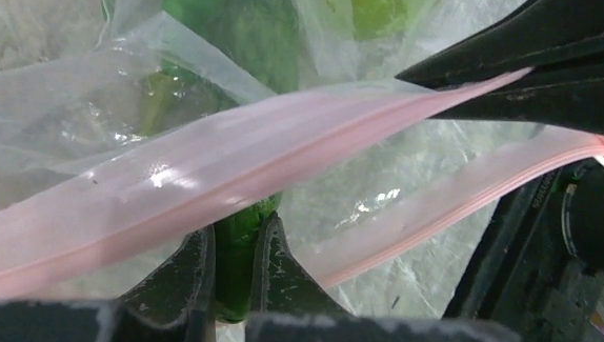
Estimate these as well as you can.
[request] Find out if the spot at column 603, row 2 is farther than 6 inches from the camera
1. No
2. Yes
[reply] 1
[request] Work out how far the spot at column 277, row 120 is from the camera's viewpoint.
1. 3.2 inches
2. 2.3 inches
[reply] 1
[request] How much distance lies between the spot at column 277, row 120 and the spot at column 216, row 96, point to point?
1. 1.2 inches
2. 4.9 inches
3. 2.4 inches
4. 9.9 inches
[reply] 3
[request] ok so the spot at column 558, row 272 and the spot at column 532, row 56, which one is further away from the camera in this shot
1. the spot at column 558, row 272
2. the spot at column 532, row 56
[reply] 1
